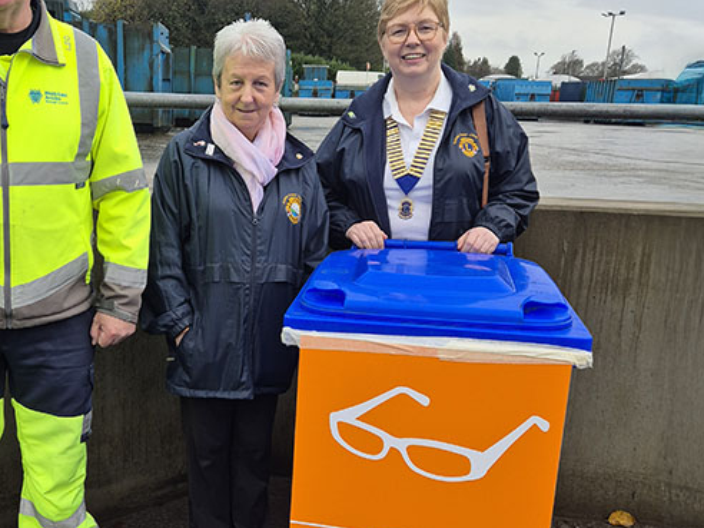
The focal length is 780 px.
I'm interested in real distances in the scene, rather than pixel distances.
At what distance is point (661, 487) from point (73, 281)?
2.13 m

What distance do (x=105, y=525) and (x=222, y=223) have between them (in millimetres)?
1231

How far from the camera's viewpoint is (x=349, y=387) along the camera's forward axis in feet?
5.55

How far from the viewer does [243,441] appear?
90.1 inches

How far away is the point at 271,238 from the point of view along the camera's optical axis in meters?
2.14

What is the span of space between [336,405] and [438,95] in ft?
3.49

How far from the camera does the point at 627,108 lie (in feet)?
9.39

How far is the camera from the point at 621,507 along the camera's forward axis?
9.61 feet

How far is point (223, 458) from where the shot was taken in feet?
7.47

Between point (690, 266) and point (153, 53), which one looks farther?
point (153, 53)

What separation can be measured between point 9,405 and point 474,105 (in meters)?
1.69

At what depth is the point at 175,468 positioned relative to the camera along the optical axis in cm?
280

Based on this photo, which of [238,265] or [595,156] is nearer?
[238,265]

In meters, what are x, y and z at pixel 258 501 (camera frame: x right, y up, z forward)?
(-0.29, -0.72, 2.36)

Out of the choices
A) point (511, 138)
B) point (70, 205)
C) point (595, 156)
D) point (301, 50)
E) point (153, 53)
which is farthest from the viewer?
point (301, 50)

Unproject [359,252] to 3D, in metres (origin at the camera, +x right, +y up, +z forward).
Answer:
(0.01, 0.03, 2.16)

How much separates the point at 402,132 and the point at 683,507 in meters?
1.65

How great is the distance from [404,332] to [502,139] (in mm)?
912

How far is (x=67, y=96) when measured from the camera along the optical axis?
185 centimetres

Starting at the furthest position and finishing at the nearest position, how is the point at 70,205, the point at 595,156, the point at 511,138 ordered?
the point at 595,156
the point at 511,138
the point at 70,205

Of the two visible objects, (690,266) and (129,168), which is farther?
(690,266)

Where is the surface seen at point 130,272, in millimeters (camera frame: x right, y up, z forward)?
(-588, -22, 2019)

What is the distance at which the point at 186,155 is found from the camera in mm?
2106
